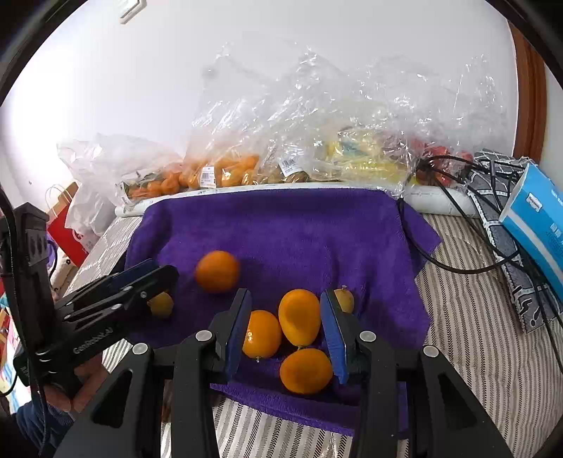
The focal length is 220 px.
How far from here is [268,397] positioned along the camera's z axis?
99 millimetres

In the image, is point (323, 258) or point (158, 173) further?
point (158, 173)

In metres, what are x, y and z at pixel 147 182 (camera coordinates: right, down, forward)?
(-0.309, -0.128, 0.402)

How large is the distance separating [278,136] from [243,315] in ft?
0.919

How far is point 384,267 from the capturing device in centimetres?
16.1

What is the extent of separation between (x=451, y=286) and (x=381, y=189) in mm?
121

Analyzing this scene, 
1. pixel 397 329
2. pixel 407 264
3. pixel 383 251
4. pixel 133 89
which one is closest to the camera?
pixel 397 329

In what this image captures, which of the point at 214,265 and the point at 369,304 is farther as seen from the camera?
the point at 214,265

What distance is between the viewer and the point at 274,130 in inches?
12.03

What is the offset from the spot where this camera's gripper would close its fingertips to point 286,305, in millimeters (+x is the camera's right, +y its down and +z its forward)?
(-1, 9, 17)

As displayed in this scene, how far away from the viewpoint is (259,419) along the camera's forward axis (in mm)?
116

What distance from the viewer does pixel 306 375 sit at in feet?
0.361

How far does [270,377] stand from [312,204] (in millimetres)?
177

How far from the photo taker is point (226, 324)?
0.085m

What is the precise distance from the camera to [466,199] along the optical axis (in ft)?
0.592

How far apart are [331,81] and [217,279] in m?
0.304

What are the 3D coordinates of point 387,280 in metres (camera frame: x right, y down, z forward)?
(0.076, 0.030, 0.149)

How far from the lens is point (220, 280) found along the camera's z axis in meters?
0.183

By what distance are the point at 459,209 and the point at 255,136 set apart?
305 mm

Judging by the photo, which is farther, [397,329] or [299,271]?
[299,271]

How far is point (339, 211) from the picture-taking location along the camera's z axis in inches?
8.93

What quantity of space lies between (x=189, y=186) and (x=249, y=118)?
0.181 m

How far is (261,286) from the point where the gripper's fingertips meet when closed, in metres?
0.070

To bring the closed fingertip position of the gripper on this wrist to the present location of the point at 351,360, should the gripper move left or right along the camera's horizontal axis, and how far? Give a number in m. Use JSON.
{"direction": "right", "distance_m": 0.023}

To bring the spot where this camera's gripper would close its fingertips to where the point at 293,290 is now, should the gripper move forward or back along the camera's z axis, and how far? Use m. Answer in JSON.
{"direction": "forward", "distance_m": 0.024}

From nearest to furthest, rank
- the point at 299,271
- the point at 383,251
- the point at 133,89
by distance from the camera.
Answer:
the point at 383,251 < the point at 299,271 < the point at 133,89

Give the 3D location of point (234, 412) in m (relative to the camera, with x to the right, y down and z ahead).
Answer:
(-0.039, 0.130, 0.122)
